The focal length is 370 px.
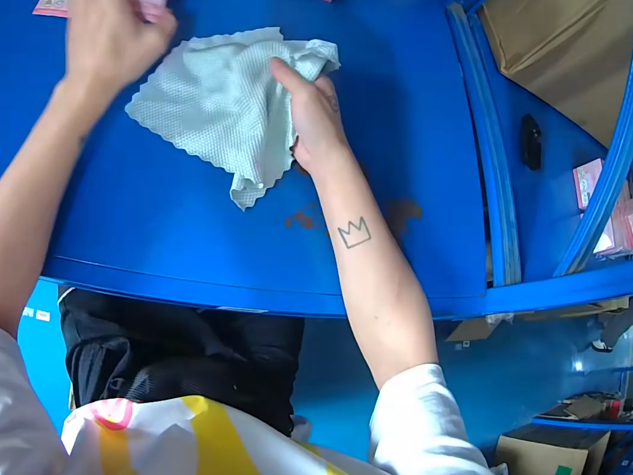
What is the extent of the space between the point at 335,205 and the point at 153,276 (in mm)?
184

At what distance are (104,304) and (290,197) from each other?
12.86 inches

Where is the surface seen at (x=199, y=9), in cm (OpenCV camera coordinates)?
(-13.4, -27.5, 36.9)

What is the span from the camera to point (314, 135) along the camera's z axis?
0.333 metres

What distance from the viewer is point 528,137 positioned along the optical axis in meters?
0.580

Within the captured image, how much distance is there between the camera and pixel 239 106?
342 mm

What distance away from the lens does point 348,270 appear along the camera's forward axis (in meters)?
0.366

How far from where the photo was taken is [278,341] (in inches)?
24.86

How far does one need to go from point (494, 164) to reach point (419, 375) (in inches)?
14.23

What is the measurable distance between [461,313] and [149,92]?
47.8 centimetres

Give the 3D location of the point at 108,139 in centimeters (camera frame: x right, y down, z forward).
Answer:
(-19.9, -9.2, 30.5)

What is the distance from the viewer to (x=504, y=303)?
0.495m

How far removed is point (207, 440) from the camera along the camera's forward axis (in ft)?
1.074

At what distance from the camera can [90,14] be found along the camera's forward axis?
0.746ft

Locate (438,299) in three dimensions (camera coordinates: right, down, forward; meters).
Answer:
(0.161, 0.083, 0.463)

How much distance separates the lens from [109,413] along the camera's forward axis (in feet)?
1.170

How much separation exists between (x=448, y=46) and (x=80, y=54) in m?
0.585
